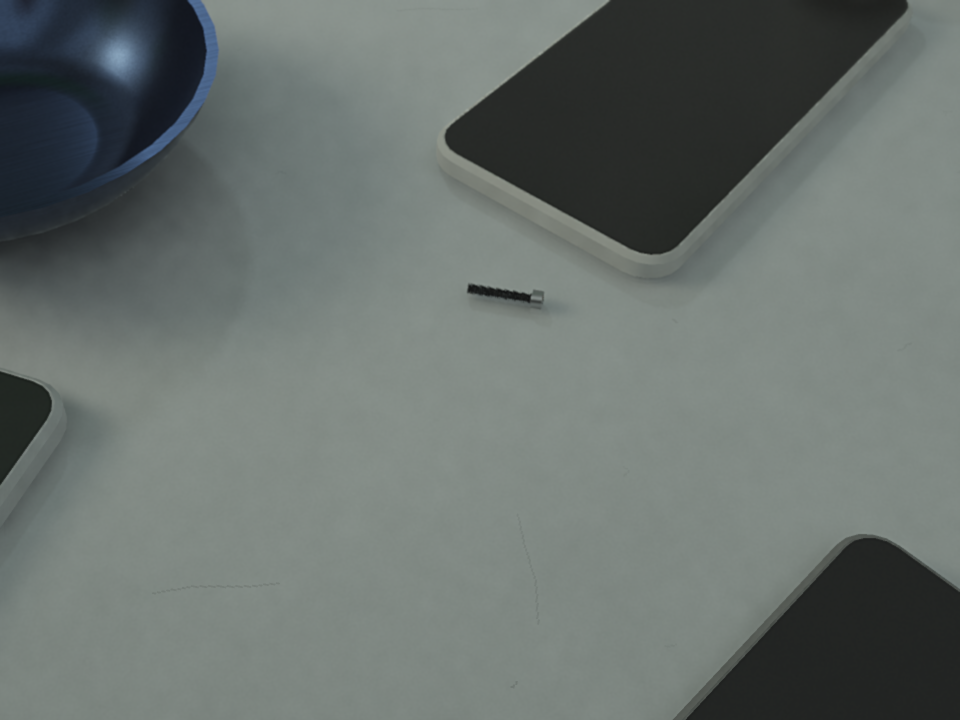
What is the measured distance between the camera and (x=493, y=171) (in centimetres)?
33.9

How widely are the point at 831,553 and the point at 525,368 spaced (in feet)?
0.273

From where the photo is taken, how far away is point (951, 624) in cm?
25.7

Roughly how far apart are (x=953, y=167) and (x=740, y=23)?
3.08 inches

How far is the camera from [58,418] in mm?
279

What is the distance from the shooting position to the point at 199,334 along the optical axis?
307 millimetres

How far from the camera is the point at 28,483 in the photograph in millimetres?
273

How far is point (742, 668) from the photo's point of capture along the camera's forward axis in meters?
0.248

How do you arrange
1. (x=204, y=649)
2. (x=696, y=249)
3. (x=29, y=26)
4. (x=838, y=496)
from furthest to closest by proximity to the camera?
1. (x=29, y=26)
2. (x=696, y=249)
3. (x=838, y=496)
4. (x=204, y=649)

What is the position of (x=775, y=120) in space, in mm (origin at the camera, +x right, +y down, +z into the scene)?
(84, -68, 361)

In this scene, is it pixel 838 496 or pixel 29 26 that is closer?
pixel 838 496

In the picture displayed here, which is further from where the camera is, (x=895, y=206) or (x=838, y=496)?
(x=895, y=206)

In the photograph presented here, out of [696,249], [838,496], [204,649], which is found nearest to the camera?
[204,649]

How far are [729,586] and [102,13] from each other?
234 millimetres

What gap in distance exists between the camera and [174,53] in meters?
0.345

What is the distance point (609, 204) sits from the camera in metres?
0.334

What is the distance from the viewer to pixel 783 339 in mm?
317

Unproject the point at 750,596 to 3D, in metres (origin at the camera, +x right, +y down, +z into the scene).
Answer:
(0.057, 0.050, 0.268)

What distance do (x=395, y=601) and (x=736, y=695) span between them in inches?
2.78

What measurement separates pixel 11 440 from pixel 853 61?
0.262 meters

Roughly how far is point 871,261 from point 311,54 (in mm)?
173

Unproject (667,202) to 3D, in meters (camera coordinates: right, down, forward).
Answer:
(0.049, -0.042, 0.335)

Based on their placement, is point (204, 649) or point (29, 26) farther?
point (29, 26)
